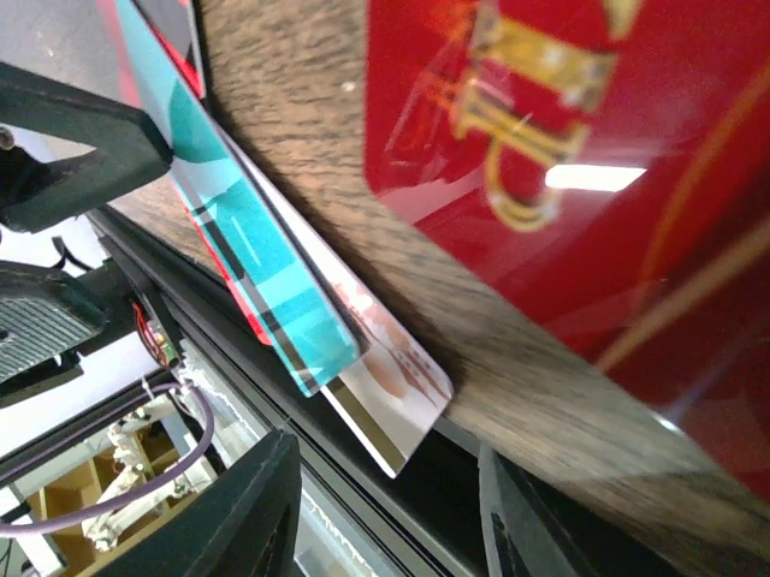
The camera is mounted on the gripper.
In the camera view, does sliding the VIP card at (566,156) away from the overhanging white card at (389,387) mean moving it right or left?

right

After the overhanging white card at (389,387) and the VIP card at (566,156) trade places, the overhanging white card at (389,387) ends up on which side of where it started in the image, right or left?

right

